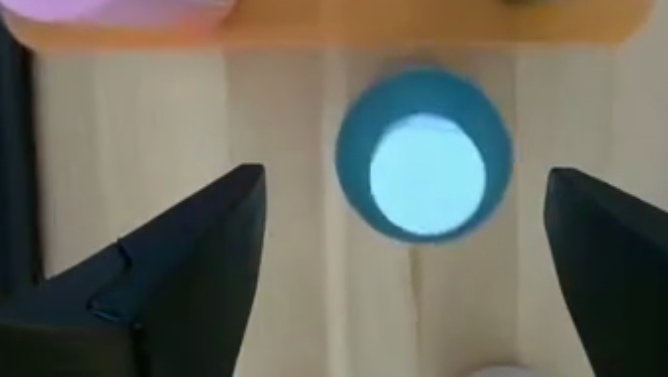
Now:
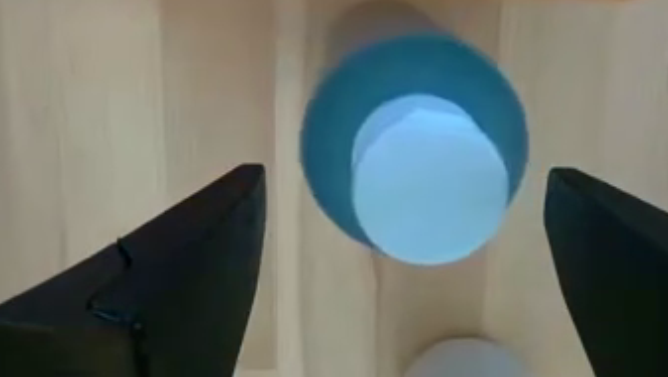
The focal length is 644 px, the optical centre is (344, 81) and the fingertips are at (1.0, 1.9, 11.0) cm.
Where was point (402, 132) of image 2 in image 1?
[404, 137]
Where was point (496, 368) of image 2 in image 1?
out of view
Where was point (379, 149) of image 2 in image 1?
[387, 149]
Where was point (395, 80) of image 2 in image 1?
[404, 103]
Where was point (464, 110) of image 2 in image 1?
[457, 122]
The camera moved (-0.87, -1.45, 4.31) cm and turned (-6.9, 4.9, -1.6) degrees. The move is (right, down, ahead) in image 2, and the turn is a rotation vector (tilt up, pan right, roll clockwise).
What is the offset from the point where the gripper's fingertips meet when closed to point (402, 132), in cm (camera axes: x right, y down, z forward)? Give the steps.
Match in image 1: (404, 137)
Lens distortion: small
With the camera's turn undone = (404, 137) rotated by (6.9, -4.9, 1.6) degrees = (348, 60)
Parallax in y = 60 - 132 = -72 px
Pixels from centre = 60 - 81 = -21 px
Depth = (focal length * move down - pixels from centre * move ahead) / parallax = (644 * (-1.45) - (-21) * 4.31) / (-72) = (-933.8 - (-90.51)) / (-72) = -843.29 / (-72) = 11.7 cm
Right of the camera = (x - centre x) * depth / focal length = (402 - 344) * 11.7 / 644 = 1.1 cm
Down from the camera = (y - centre y) * depth / focal length = (132 - 81) * 11.7 / 644 = 0.9 cm
Offset = (right, down, depth) - fingertips = (1.1, 0.9, 11.7) - (1.0, 1.9, 11.0) = (0.1, -1.0, 0.7) cm
Is that point where the fingertips would close? maybe
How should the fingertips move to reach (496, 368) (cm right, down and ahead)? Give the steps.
Match in image 1: out of view, so can't triangulate
Depth: about 26.9 cm
Right of the camera = (x - centre x) * depth / focal length = (496 - 344) * 26.9 / 644 = 6.3 cm
Down from the camera = (y - centre y) * depth / focal length = (368 - 81) * 26.9 / 644 = 12.0 cm
Offset = (right, down, depth) - fingertips = (6.3, 12.0, 26.9) - (1.0, 1.9, 11.0) = (5.3, 10.1, 15.9) cm
Is that point where the fingertips would close? no
